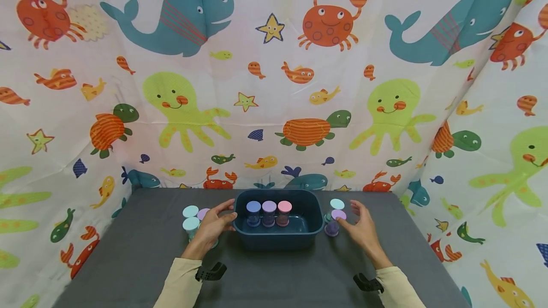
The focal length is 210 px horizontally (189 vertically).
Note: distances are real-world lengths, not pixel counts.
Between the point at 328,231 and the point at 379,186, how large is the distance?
0.32 metres

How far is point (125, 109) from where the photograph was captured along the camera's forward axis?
59.6cm

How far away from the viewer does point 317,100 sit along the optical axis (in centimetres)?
57.1

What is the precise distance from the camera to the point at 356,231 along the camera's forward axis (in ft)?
1.70

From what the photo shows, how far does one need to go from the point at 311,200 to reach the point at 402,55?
1.679 ft

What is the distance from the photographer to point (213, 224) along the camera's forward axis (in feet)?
1.60

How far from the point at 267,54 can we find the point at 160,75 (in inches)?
11.04

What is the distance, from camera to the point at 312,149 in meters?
0.69

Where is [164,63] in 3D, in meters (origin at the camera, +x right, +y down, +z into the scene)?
(-0.266, -0.247, 0.512)

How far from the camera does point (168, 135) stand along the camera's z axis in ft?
2.15

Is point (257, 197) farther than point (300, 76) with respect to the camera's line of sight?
Yes

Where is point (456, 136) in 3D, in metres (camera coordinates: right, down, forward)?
(0.541, -0.058, 0.611)

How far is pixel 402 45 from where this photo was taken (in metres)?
0.49

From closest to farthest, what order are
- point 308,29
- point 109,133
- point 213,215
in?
point 308,29, point 213,215, point 109,133

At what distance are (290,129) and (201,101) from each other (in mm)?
272

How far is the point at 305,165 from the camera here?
740 mm

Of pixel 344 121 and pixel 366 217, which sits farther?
pixel 344 121

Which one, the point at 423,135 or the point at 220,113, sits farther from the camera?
the point at 423,135

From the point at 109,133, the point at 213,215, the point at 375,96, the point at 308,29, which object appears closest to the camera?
the point at 308,29

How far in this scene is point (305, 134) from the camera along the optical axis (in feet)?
2.11

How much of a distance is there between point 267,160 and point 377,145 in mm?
372

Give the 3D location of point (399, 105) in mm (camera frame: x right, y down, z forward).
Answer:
(363, -155, 592)

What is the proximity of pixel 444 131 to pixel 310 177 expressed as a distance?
45.7 cm
